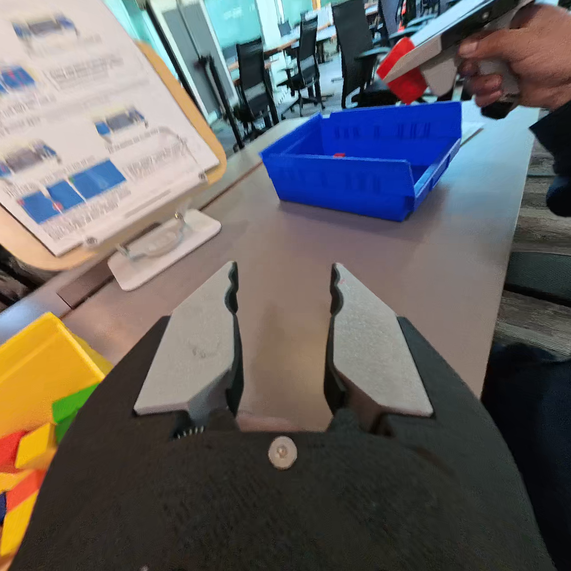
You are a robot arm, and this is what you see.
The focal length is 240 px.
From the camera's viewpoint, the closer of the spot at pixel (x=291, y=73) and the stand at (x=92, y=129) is the stand at (x=92, y=129).
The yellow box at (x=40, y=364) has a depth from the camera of 10.7 inches.
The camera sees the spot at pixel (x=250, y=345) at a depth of 11.8 inches.
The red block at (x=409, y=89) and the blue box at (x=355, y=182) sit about 4.9 inches from each other.
